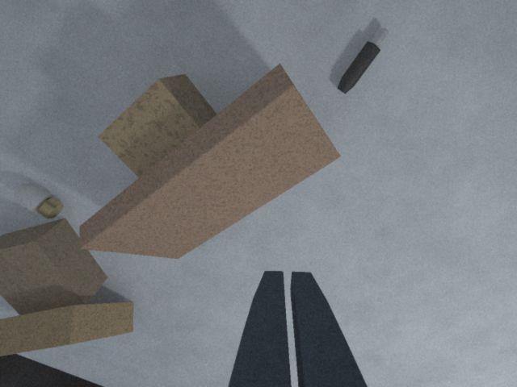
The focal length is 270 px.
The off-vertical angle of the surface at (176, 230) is 50°.
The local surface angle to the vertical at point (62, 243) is 0°.
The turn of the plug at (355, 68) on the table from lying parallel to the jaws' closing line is 59°.
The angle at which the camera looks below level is 63°.
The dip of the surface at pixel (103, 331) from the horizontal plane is 90°.
